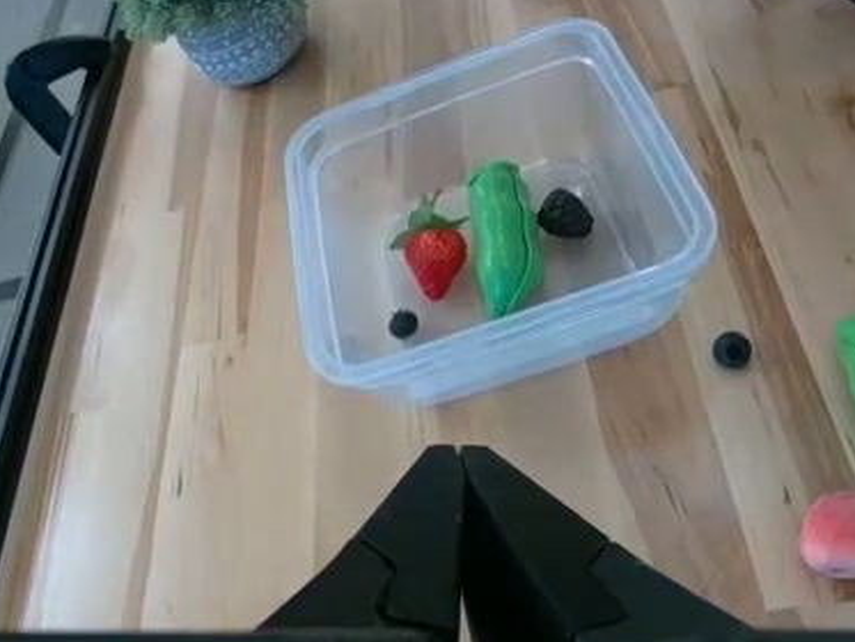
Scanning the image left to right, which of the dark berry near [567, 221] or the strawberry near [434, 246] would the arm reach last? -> the dark berry
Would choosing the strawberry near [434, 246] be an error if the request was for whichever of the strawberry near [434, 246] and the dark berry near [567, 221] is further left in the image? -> no
